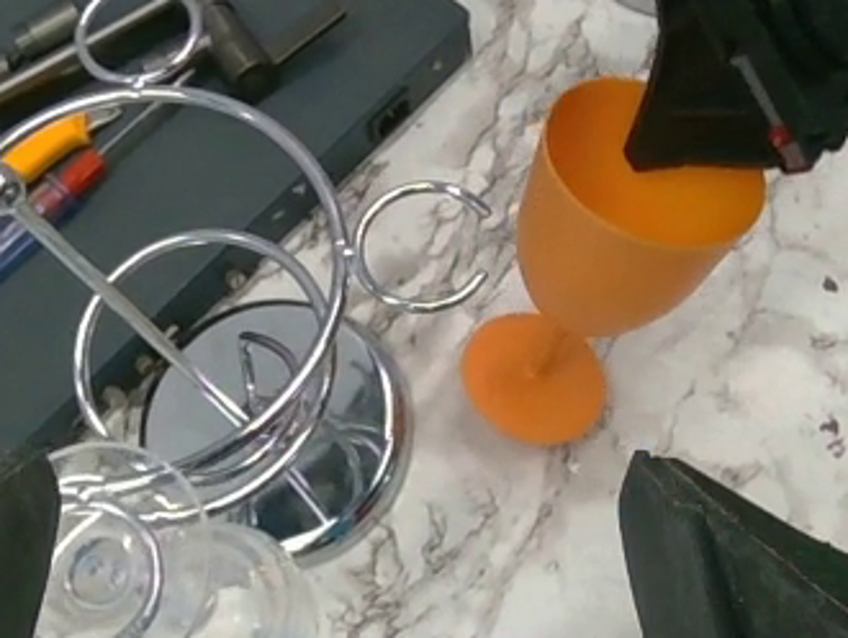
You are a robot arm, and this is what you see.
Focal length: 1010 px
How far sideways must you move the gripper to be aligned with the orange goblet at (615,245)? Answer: 9.0 centimeters right
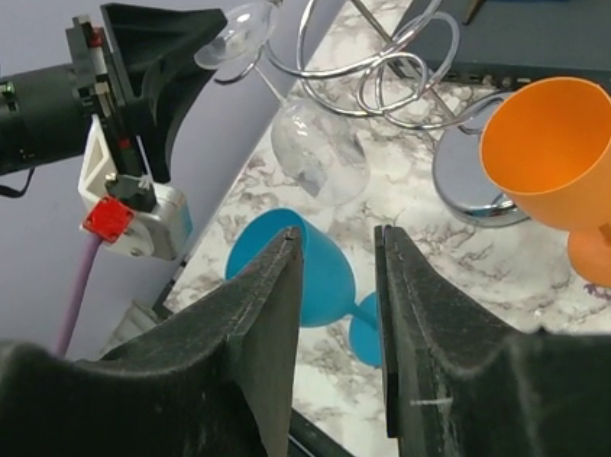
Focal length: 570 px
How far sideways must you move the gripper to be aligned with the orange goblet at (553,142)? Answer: 13.8 centimeters right
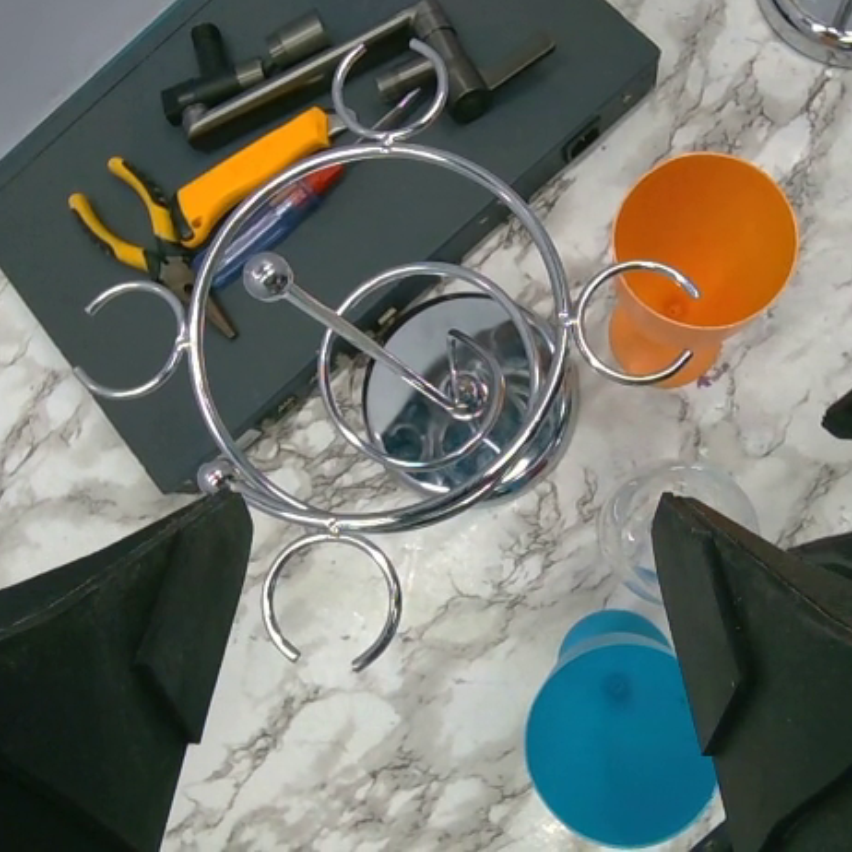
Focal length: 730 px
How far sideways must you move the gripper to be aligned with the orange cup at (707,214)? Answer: 12.4 centimeters right
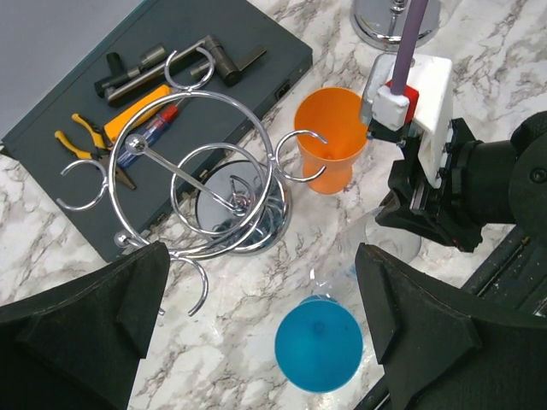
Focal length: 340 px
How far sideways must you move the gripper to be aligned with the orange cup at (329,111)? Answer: 7.0 centimeters right
